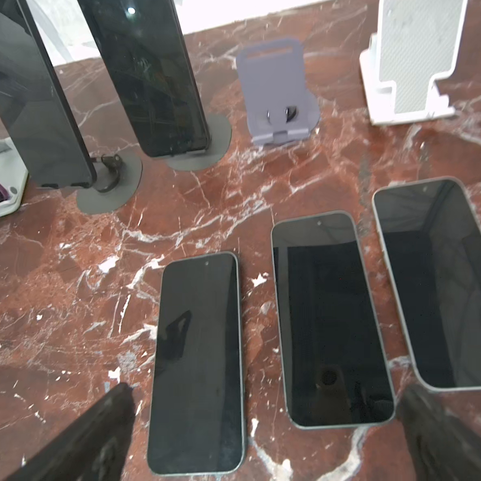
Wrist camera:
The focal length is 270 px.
Question: Splitting the image down the middle and listing items per half, on which half's list, left or right, does the phone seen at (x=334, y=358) appear?
A: left
B: right
Answer: B

Question: Judged from the camera's view, is the sentence 'the phone is not on the gripper's left' true or false?
A: true
B: false
Answer: A

